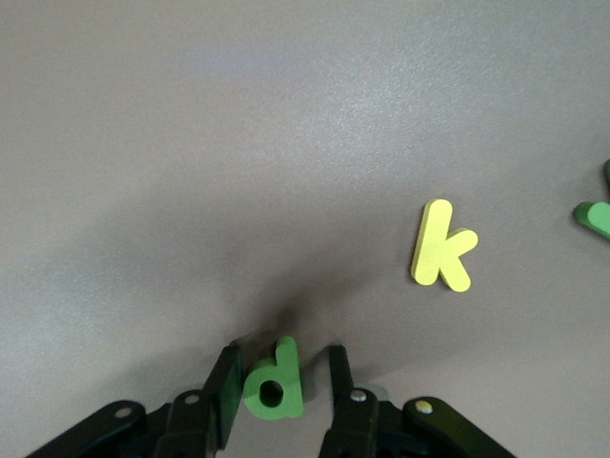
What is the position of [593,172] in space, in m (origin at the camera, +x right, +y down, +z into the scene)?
(0.111, -0.023, 0.142)

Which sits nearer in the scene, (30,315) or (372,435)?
(372,435)

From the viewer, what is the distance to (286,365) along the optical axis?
0.488ft

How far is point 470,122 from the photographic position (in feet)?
0.461

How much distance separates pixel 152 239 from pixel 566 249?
16.6cm

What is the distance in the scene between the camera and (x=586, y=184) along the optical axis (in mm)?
142

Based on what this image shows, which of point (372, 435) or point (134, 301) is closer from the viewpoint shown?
point (372, 435)

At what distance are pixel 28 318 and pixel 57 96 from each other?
3.66 inches

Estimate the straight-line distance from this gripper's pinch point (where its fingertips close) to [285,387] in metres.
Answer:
0.015

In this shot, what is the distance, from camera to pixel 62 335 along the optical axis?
15.6 centimetres

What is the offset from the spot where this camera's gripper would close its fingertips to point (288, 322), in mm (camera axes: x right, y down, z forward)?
(3, -21, -11)

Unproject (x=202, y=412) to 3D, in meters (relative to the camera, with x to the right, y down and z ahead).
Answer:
(-0.031, 0.054, 0.108)

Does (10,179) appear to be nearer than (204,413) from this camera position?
No

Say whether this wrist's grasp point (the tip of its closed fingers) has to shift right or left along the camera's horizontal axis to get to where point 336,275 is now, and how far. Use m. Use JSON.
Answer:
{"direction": "right", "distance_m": 0.023}

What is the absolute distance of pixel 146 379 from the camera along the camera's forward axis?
0.158m

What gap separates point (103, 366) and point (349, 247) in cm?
11.7

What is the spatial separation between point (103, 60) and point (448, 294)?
6.47 inches

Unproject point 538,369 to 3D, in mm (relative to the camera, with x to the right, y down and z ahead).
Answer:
(97, 58, 152)

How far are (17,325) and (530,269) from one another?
0.215m

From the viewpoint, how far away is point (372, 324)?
0.152m

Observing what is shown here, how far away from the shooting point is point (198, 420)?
103mm

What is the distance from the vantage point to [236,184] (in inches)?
5.75

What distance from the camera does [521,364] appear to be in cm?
15.2

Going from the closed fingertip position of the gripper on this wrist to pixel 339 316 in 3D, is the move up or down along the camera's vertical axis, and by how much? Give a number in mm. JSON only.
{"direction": "up", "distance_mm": 25}

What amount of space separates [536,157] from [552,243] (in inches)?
1.37
